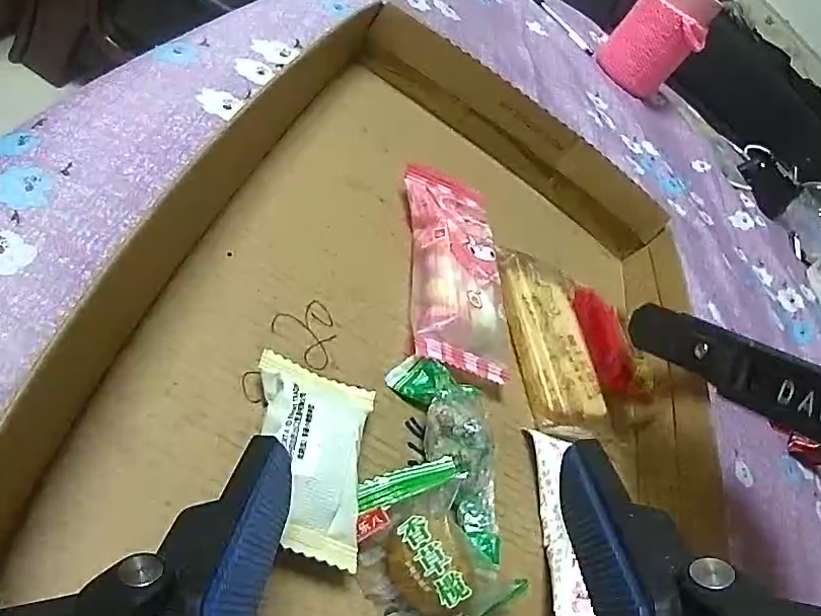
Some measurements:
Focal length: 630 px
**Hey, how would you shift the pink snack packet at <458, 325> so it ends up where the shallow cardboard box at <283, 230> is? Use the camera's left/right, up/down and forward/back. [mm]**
left: 58, up: 32, forward: 1

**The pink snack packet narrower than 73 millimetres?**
Yes

